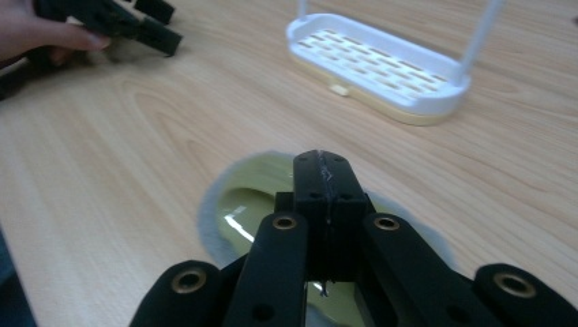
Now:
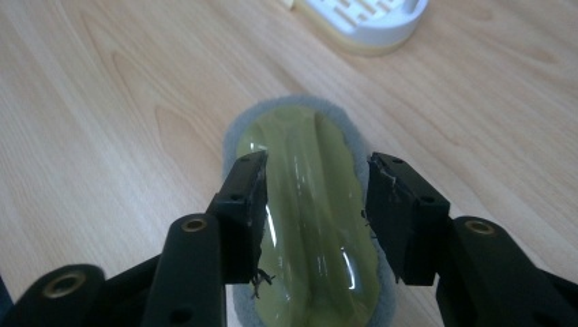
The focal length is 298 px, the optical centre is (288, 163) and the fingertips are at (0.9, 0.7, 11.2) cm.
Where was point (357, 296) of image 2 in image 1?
out of view
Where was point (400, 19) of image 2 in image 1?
[450, 91]
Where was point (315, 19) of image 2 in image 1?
[371, 100]
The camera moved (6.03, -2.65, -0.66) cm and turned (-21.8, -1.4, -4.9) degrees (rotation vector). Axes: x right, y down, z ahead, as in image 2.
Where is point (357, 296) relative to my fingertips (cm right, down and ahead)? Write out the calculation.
Match in image 1: out of view, so can't triangulate
Depth by eye ≈ 12.5 cm
Right of the camera = (x − centre x) × depth ÷ focal length = (357 − 288) × 12.5 ÷ 298 = 2.9 cm
Down from the camera = (y − centre y) × depth ÷ focal length = (296 − 163) × 12.5 ÷ 298 = 5.6 cm
Offset = (right, down, depth) − fingertips = (2.9, 5.6, 12.5) − (0.9, 0.7, 11.2) = (2.0, 4.9, 1.3) cm
Between the fingers? no
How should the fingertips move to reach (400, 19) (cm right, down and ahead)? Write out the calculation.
Match in image 1: (450, 91)
Lens distortion: small
With the camera's turn undone = (450, 91) rotated by (21.8, 1.4, 4.9) degrees = (502, -32)
Shift in x = 502 − 400 = 102 px
Pixels from centre = 502 − 288 = 214 px
Depth = (focal length × move right − pixels from centre × move ahead) ÷ shift = (298 × 6.03 − 214 × (-0.66)) ÷ 102 = (1796.94 − (-141.24)) ÷ 102 = 1938.18 ÷ 102 = 19.0 cm
Right of the camera = (x − centre x) × depth ÷ focal length = (400 − 288) × 19.0 ÷ 298 = 7.1 cm
Down from the camera = (y − centre y) × depth ÷ focal length = (19 − 163) × 19.0 ÷ 298 = -9.2 cm
Offset = (right, down, depth) − fingertips = (7.1, -9.2, 19.0) − (0.9, 0.7, 11.2) = (6.2, -9.9, 7.8) cm
Between the fingers? no
